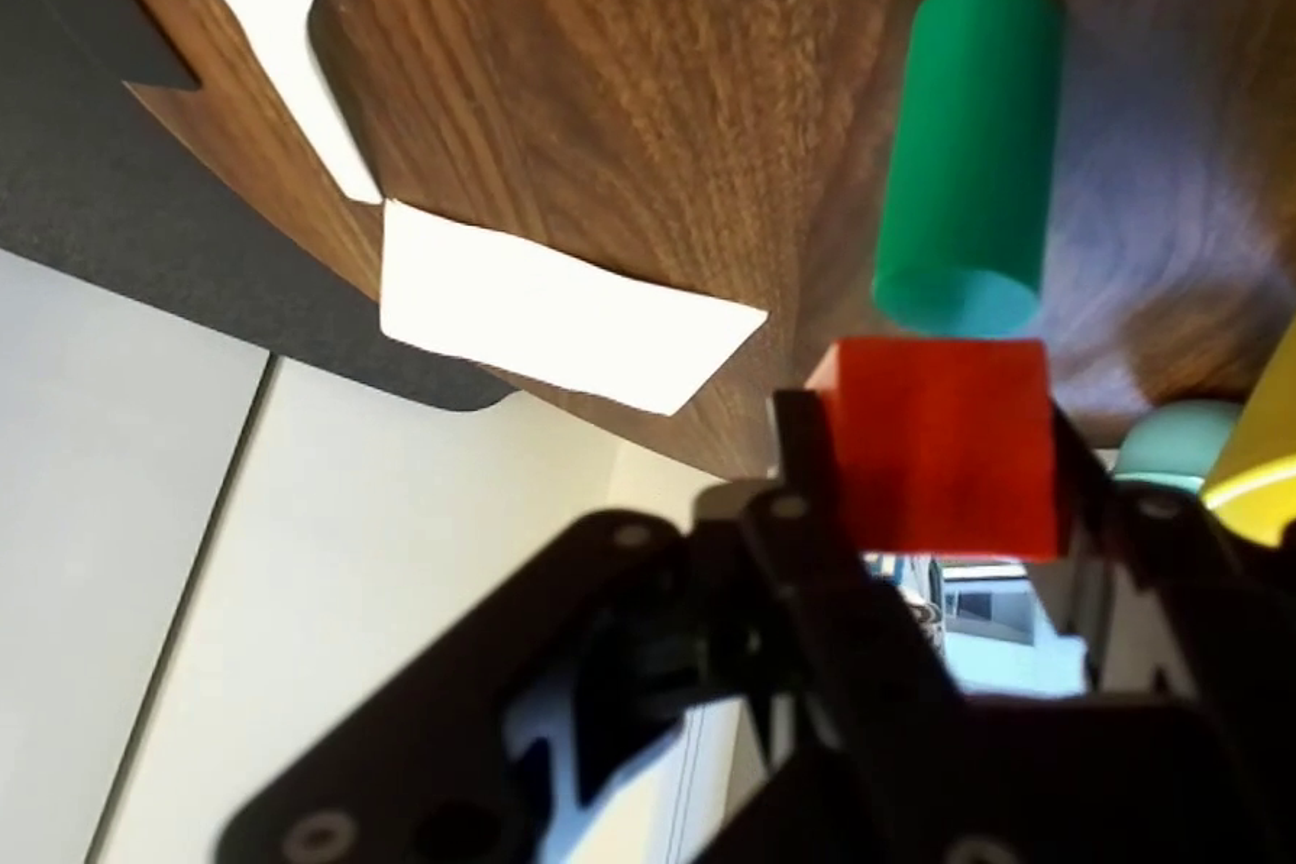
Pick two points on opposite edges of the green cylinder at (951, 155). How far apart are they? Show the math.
Actual size ≈ 2.7 cm
Opposite edges: (891, 149), (1051, 165)
Size in the image = √((1051 − 891)² + (165 − 149)²) = 161 px
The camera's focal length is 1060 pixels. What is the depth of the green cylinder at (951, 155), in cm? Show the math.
Distance from the camera = focal length × actual size ÷ size in the image = 1060 × 2.7 ÷ 161 = 17.8 cm
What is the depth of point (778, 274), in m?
0.321
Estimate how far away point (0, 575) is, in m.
1.269
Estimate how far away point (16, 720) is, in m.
1.270
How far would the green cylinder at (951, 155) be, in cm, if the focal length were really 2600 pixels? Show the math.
Distance from the camera = focal length × actual size ÷ size in the image = 2600 × 2.7 ÷ 161 = 43.6 cm
